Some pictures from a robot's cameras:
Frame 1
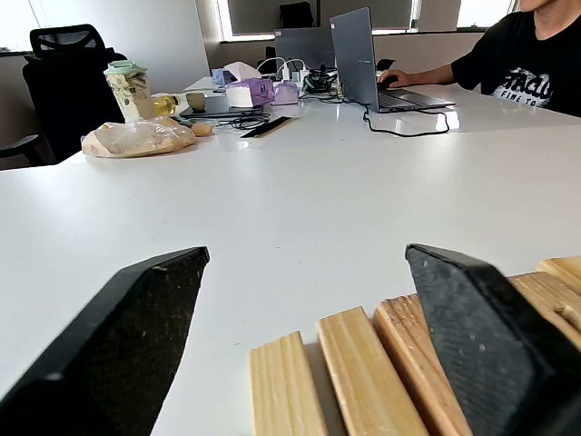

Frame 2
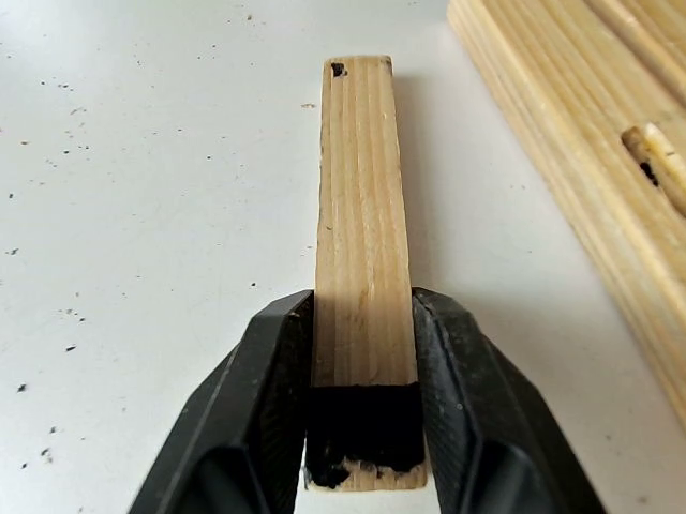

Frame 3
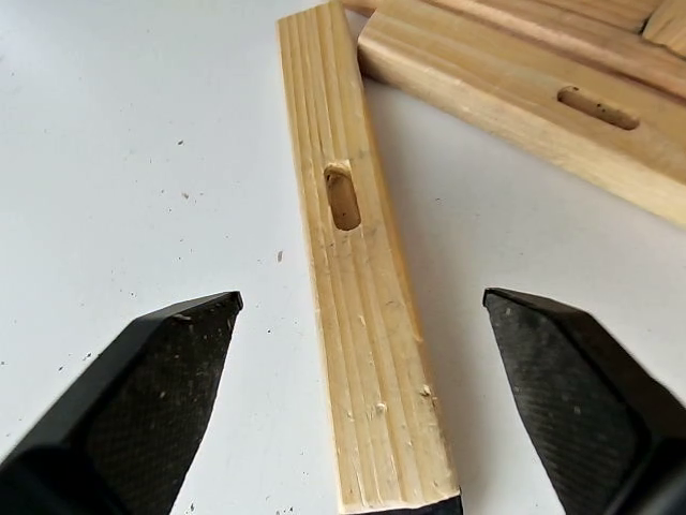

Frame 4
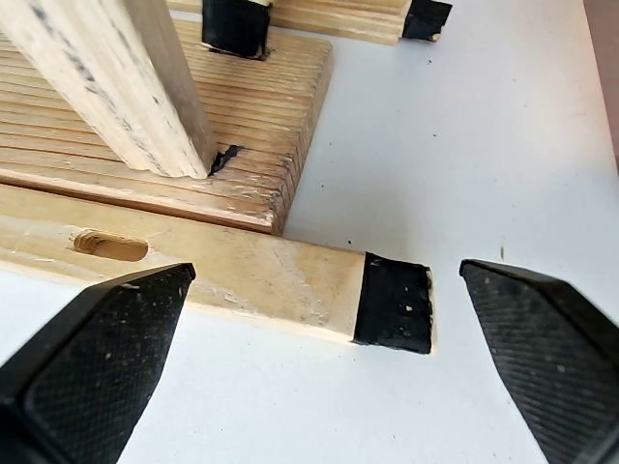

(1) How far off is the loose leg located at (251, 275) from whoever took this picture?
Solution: 12.1cm
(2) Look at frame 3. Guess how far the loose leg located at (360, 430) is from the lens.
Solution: 11.0cm
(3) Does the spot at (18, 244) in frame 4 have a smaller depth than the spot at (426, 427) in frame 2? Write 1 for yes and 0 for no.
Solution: 0
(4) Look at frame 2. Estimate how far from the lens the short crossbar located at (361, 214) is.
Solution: 10.7cm
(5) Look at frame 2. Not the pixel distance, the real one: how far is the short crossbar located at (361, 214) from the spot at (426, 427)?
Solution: 6.5cm
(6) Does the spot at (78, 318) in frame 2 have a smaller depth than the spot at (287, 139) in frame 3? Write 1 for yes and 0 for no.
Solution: 1
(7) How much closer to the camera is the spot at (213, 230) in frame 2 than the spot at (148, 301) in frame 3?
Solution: 2.2cm
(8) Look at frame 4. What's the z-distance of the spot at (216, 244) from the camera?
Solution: 12.6cm
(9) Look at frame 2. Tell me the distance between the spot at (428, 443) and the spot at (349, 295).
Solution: 4.2cm
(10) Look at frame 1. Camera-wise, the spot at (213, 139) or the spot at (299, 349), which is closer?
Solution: the spot at (299, 349)
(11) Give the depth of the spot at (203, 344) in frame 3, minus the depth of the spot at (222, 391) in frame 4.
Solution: -4.1cm
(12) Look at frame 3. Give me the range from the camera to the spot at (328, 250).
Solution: 13.2cm
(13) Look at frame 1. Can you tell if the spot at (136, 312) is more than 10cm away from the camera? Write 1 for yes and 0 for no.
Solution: 0
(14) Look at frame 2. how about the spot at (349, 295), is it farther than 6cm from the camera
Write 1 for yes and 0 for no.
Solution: 1
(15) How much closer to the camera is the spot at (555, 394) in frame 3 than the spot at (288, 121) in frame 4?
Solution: 9.2cm
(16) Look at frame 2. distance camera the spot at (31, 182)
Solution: 13.8cm
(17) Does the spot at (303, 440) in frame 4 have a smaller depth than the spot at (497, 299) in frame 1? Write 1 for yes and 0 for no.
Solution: 0
